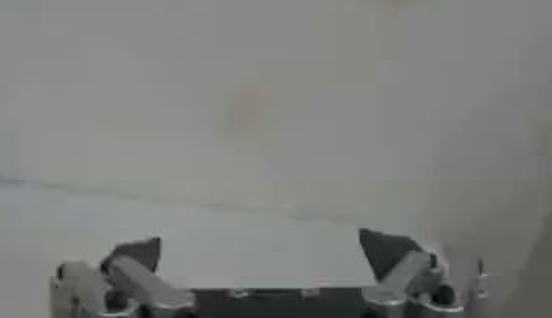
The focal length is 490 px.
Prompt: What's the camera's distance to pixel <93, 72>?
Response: ~23.8 inches

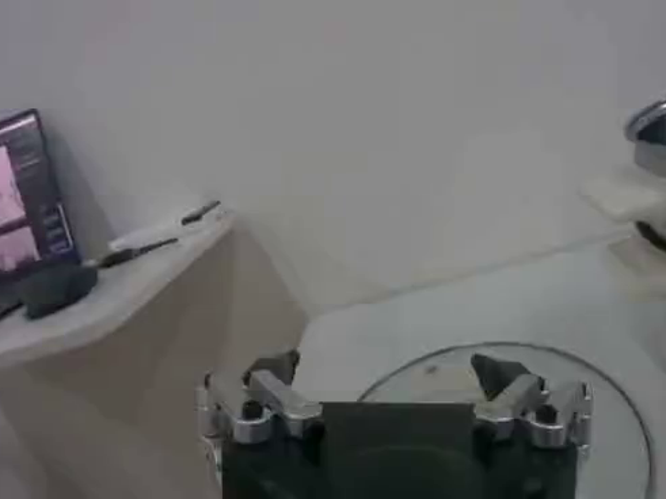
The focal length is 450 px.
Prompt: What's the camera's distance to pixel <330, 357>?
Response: ~24.8 inches

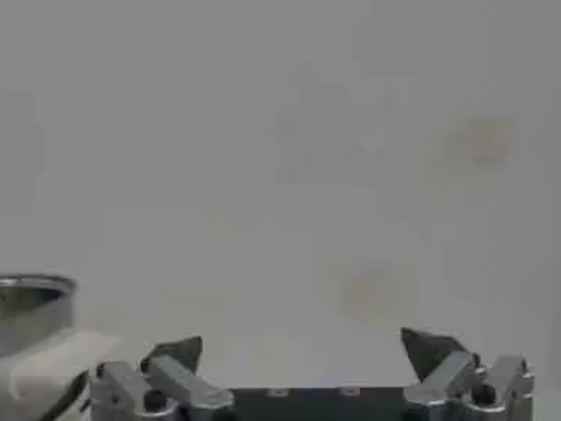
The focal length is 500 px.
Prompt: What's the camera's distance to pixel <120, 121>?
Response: ~26.0 inches

